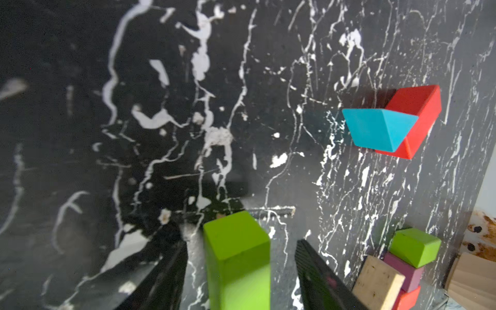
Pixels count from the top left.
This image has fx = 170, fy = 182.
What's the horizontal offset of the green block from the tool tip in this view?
left: 0.3cm
